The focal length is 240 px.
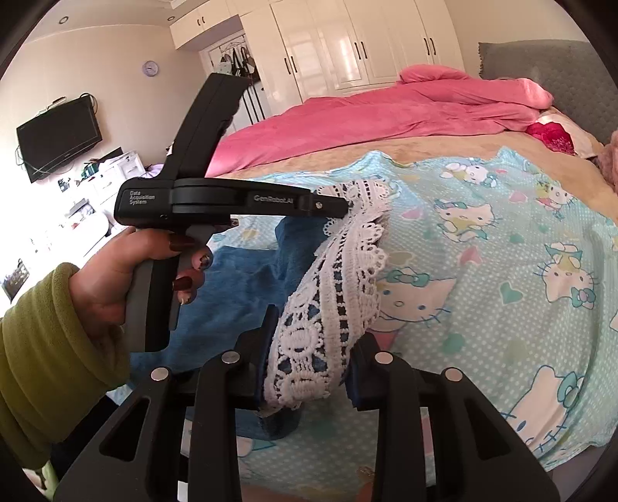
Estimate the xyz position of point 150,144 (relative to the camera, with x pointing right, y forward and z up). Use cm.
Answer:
(-160.8, 185.5, 113.0)

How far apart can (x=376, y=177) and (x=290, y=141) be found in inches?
17.01

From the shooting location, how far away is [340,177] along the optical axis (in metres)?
0.479

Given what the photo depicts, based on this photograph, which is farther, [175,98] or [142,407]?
[175,98]

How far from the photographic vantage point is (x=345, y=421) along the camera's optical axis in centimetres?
12.9

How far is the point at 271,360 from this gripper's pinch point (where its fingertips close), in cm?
4.8

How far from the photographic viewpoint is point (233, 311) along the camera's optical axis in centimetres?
22.7

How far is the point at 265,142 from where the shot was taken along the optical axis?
768 millimetres

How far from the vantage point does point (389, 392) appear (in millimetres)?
61

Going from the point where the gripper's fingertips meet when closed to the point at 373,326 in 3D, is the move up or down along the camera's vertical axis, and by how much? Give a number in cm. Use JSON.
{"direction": "down", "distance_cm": 2.2}

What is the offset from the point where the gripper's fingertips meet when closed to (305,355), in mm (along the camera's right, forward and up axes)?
(-1, -46, -1)

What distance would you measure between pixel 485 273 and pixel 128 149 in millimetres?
2532

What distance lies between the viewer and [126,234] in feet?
0.426

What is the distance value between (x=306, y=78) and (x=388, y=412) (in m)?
2.895

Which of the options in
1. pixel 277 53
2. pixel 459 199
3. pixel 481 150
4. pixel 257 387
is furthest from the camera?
pixel 277 53

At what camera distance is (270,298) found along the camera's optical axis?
232mm

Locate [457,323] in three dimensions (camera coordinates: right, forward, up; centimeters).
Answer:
(11.8, 15.3, -5.4)

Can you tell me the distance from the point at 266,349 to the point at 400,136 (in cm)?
80.8

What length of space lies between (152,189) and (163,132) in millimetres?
2743

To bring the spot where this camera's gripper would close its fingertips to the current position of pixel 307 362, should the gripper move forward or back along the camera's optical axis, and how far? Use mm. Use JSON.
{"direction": "back", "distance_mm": 47}

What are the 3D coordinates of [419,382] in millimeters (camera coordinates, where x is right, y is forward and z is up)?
(40, 69, -46)

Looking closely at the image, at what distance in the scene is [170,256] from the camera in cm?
14.1

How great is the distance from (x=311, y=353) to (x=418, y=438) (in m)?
0.050

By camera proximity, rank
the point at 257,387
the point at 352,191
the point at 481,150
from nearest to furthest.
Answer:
the point at 257,387, the point at 352,191, the point at 481,150

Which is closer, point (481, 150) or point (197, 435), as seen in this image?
point (197, 435)

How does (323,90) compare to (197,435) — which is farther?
(323,90)

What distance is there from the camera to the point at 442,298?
179mm
